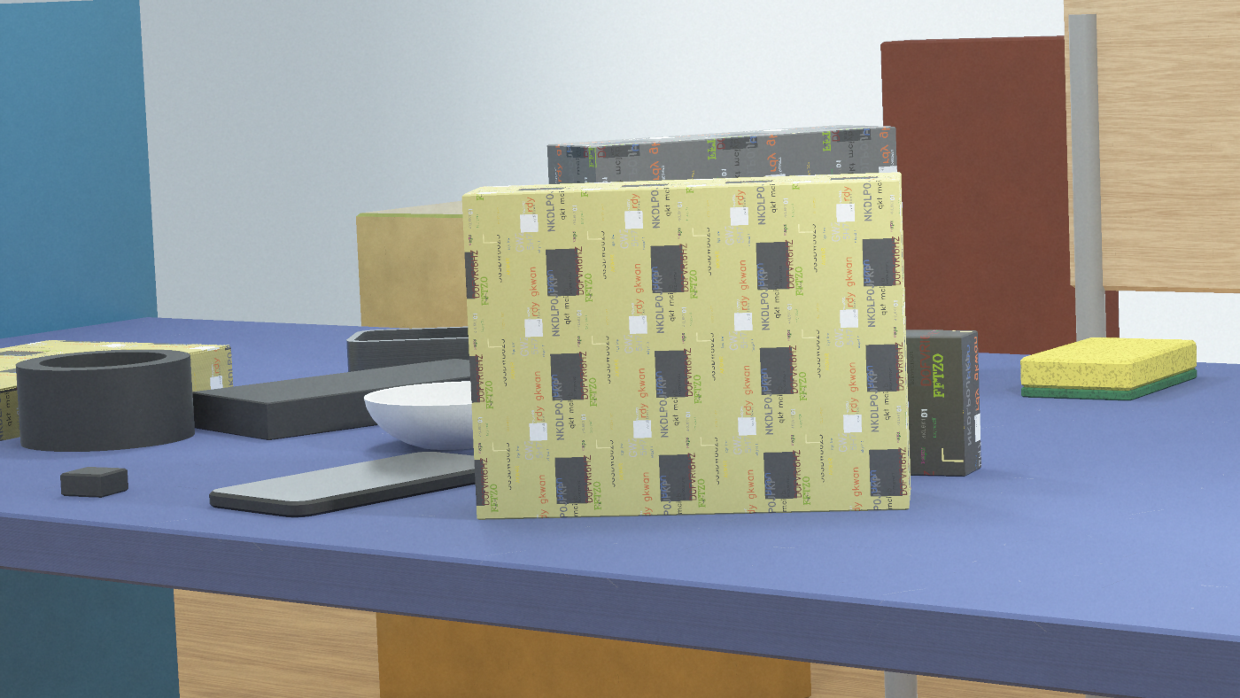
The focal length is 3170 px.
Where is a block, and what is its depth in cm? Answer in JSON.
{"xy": [94, 482], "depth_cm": 167.5}
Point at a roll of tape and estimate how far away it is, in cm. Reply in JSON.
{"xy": [104, 399], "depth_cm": 185.0}
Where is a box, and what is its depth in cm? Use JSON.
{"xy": [688, 346], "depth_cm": 153.3}
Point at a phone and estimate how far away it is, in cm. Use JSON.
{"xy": [349, 485], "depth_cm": 162.7}
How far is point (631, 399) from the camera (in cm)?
153.9
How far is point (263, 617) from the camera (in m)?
4.475
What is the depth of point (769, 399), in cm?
153.2
